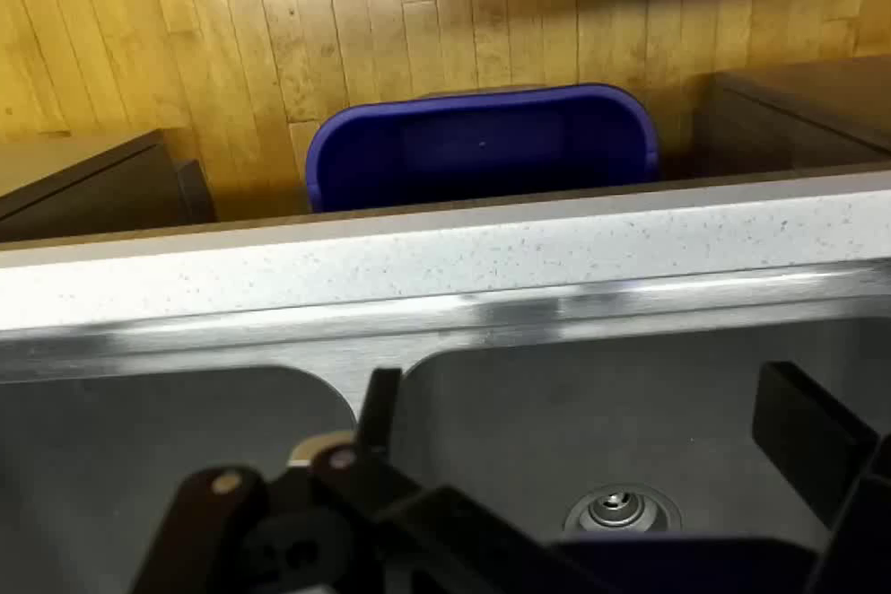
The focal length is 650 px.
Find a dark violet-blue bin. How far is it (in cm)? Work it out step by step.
Location: (467, 100)
Endpoints: (305, 161), (654, 129)
Size in pixels = √((654 − 305)² + (161 − 129)²) = 350 px
Actual size ≈ 37.8 cm
Distance from the camera = focal length × actual size / size in pixels = 650 × 37.8 / 350 = 70.2 cm
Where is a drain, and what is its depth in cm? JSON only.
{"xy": [618, 508], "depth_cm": 62.6}
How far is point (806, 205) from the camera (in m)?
0.362
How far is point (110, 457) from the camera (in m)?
0.595
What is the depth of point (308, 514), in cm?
10.7
